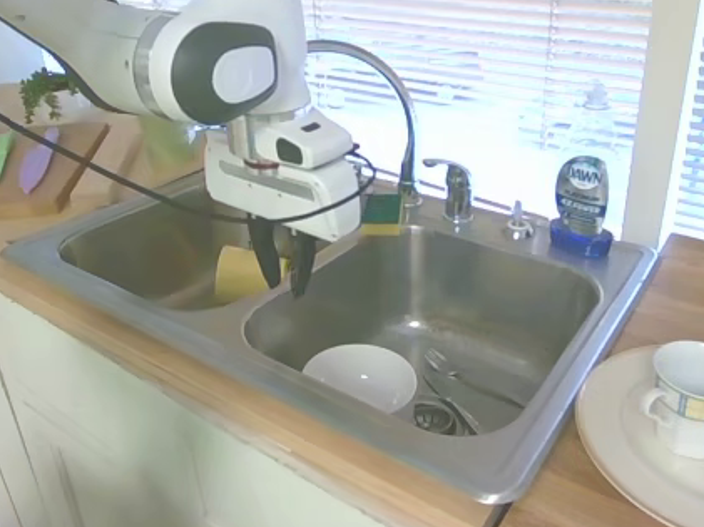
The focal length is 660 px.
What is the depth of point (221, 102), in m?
0.535
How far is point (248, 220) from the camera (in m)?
0.733
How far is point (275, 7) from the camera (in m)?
0.581
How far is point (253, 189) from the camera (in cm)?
69.5
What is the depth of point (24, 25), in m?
0.514
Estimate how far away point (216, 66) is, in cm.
52.2
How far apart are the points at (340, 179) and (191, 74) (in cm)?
17.5
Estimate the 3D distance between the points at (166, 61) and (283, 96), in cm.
12.7
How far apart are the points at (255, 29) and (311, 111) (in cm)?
11.7
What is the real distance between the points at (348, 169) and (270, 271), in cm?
18.9
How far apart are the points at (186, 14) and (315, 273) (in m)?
0.304
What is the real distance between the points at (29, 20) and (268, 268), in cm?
35.3
